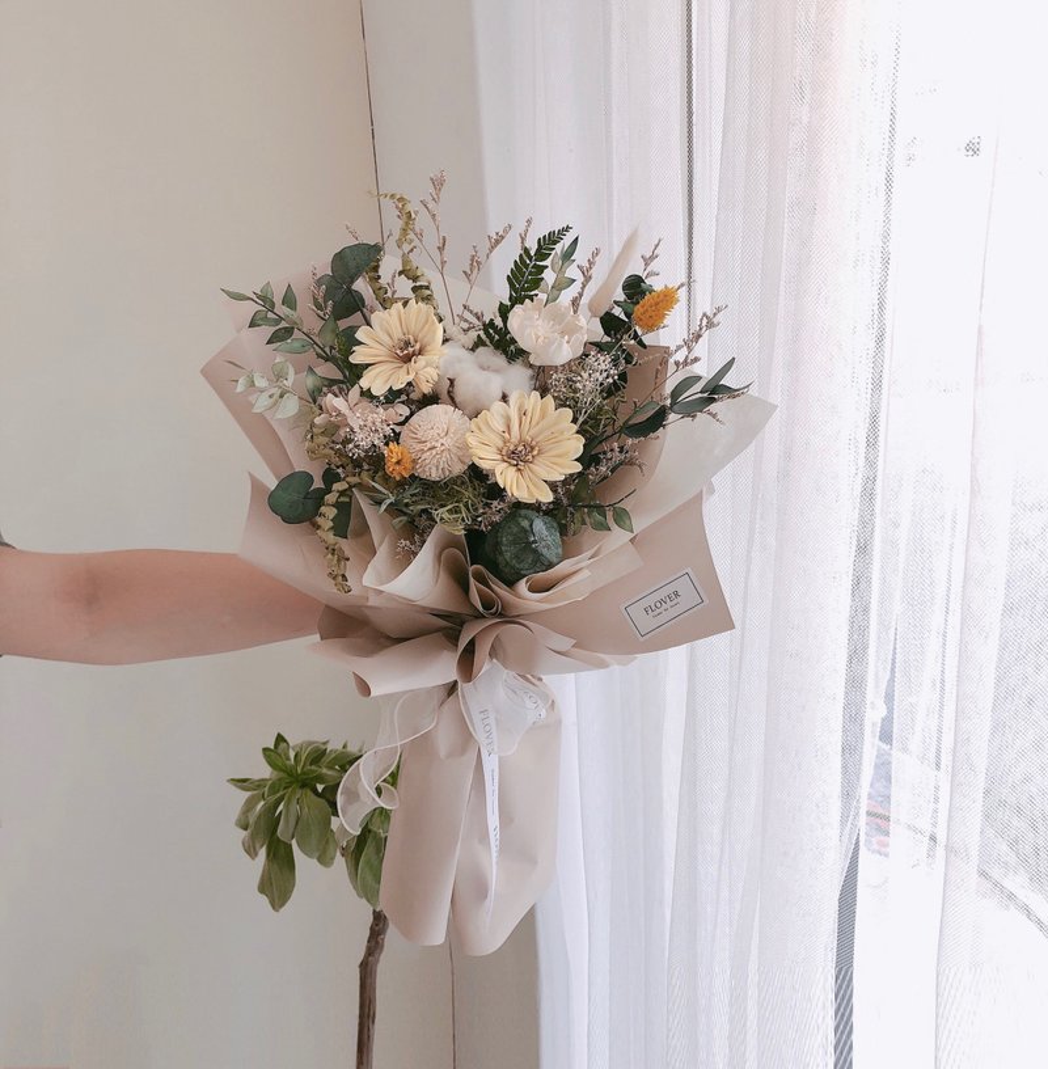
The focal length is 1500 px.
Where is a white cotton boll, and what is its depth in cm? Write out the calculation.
Pixel: (480, 379)
Edge pixels: (440, 377), (533, 379)
Size in pixels = √((533 - 440)² + (379 - 377)²) = 93 px
Actual size ≈ 5.9 cm
Depth = focal length · actual size / size in pixels = 1500 · 5.9 / 93 = 95.2 cm
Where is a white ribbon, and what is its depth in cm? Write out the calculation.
Pixel: (417, 717)
Edge pixels: (338, 811), (545, 688)
Size in pixels = √((545 - 338)² + (811 - 688)²) = 241 px
Actual size ≈ 17.1 cm
Depth = focal length · actual size / size in pixels = 1500 · 17.1 / 241 = 106.4 cm
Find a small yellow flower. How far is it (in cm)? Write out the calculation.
Pixel: (525, 444)
Edge pixels: (473, 421), (580, 469)
Size in pixels = √((580 - 473)² + (469 - 421)²) = 117 px
Actual size ≈ 7.2 cm
Depth = focal length · actual size / size in pixels = 1500 · 7.2 / 117 = 92.3 cm
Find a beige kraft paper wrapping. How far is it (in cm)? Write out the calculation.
Pixel: (481, 629)
Edge pixels: (429, 943), (649, 351)
Size in pixels = √((649 - 429)² + (943 - 351)²) = 632 px
Actual size ≈ 43.3 cm
Depth = focal length · actual size / size in pixels = 1500 · 43.3 / 632 = 102.8 cm
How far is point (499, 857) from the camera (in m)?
1.106
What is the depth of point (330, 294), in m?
0.987
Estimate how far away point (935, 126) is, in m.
0.897
